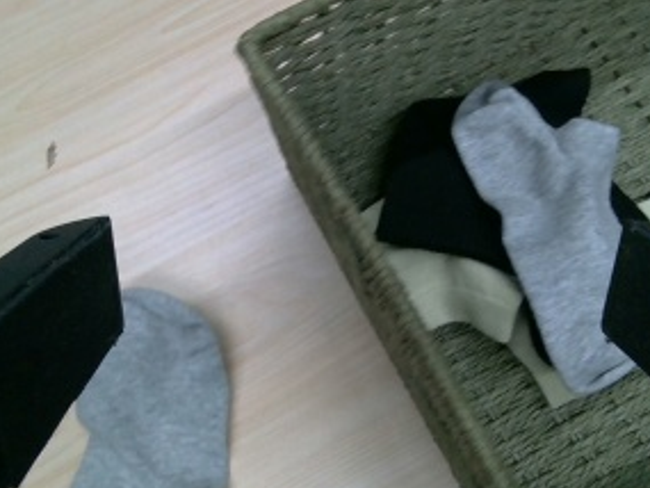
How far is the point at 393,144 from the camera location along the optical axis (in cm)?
27.3

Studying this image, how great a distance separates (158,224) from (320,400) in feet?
0.431

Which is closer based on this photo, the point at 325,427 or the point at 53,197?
the point at 325,427

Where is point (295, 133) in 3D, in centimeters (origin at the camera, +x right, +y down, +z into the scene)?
(-0.9, -3.5, 15.7)

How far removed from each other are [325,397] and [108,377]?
11.0 centimetres

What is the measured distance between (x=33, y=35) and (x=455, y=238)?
0.289 meters

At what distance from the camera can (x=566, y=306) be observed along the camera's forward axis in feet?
0.641

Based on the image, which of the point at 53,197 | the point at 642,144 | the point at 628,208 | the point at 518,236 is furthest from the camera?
the point at 53,197

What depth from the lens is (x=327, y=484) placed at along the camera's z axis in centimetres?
24.7

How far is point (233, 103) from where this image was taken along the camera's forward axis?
291mm

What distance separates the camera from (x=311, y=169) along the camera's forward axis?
16.3 centimetres

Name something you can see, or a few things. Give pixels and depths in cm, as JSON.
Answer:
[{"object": "table", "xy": [283, 338], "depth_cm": 26.2}]

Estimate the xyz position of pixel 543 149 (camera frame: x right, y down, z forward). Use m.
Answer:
(0.098, -0.042, 0.220)

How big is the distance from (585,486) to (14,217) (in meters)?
0.333

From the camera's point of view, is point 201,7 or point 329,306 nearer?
point 329,306

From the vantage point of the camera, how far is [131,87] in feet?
0.978

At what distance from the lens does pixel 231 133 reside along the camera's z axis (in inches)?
11.31

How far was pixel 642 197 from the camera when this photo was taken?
25.9 cm
